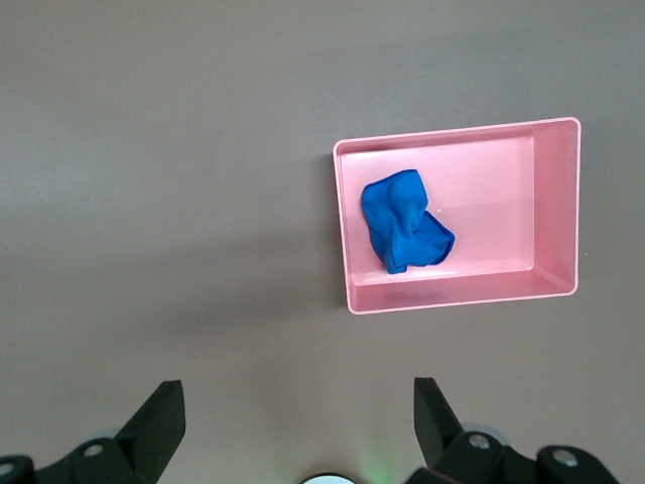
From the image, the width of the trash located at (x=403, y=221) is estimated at 0.100 metres.
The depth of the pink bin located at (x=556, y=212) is 0.557 metres.
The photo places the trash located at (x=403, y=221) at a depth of 0.555 metres.
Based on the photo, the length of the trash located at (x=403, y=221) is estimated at 0.145 metres.
